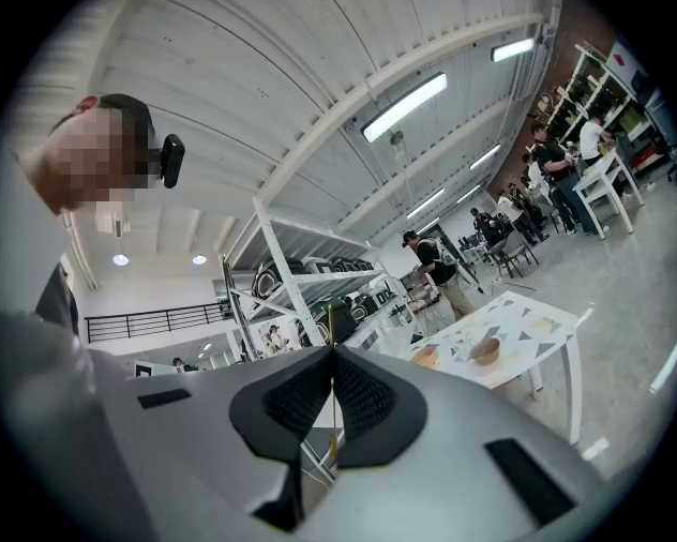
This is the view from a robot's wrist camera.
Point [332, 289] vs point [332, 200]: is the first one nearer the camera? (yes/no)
Yes
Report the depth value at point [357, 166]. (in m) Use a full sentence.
The photo places point [357, 166] at a depth of 2.22 m.
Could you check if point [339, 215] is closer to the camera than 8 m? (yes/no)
Yes
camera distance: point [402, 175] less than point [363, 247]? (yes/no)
No
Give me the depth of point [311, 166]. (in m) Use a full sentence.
Along the camera's viewing axis, point [311, 166] is 1.85 m out.
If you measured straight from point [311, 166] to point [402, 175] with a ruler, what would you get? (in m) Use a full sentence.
As the crow flies, point [311, 166] to point [402, 175] is 1.91 m.
